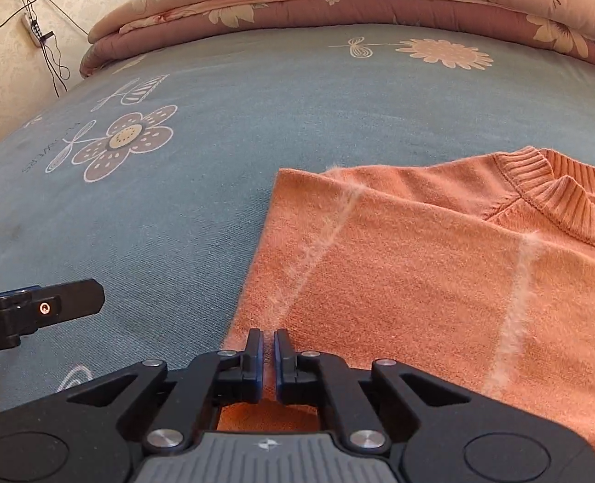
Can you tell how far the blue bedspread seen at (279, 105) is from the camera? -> 35.9 cm.
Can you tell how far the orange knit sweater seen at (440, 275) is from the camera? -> 17.2 cm.
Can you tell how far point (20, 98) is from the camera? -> 108.0 cm.
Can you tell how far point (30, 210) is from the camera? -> 33.1 cm.
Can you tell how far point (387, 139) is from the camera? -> 28.0 cm.
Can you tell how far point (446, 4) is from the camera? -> 49.3 cm.
